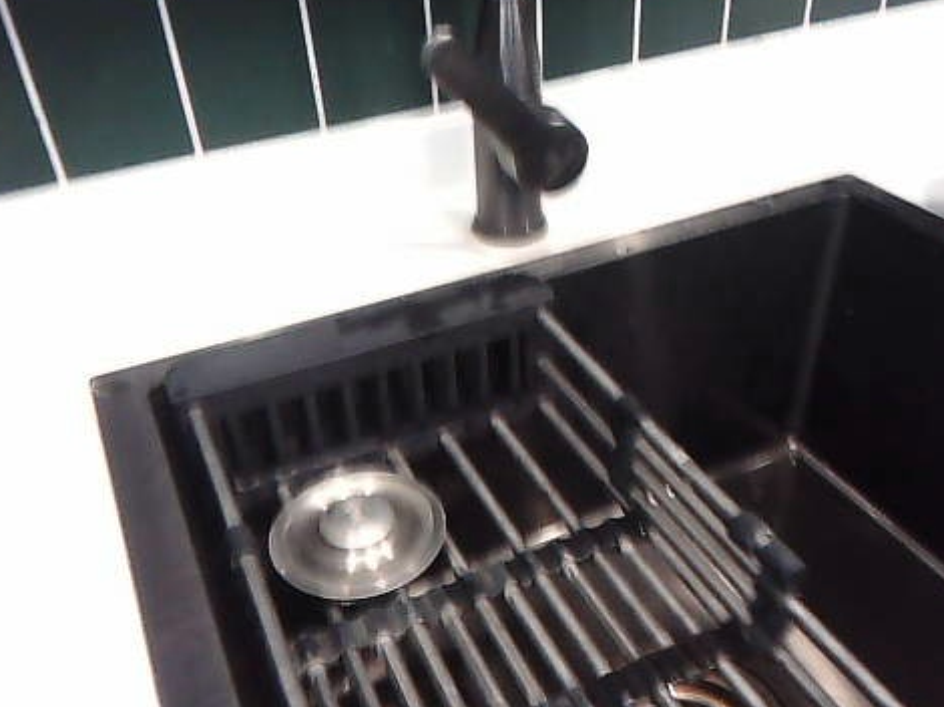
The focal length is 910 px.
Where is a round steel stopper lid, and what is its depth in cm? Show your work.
Position in the image: (356, 533)
Endpoints: (270, 535), (442, 535)
Size in pixels = 442 − 270 = 172 px
Real size ≈ 8.5 cm
Depth = focal length × real size ÷ size in pixels = 910 × 8.5 ÷ 172 = 45.0 cm
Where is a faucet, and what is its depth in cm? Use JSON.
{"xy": [531, 151], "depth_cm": 48.0}
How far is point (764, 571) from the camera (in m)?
0.366
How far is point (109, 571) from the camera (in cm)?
36.1
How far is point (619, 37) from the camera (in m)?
0.638
